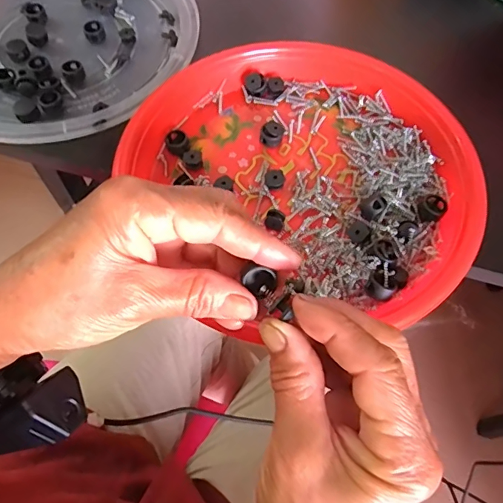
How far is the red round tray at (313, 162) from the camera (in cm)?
31.4
